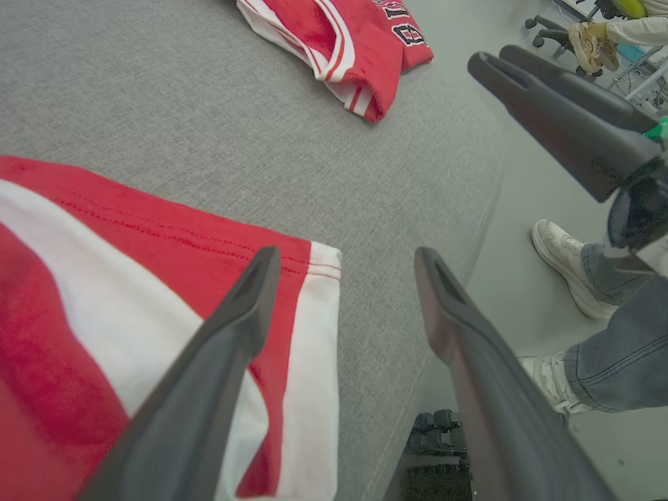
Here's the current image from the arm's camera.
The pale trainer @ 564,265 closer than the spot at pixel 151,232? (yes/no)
No
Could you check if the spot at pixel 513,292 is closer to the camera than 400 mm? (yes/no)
No
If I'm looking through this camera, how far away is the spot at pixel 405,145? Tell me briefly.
In camera coordinates, the spot at pixel 405,145 has a depth of 27.0 cm.
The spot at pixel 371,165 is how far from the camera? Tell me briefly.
Along the camera's viewing axis, the spot at pixel 371,165 is 23.8 cm out.
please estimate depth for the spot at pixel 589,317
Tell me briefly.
From the lens, the spot at pixel 589,317 is about 75.6 cm away.
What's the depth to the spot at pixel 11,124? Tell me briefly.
The camera sees the spot at pixel 11,124 at a depth of 14.8 cm.
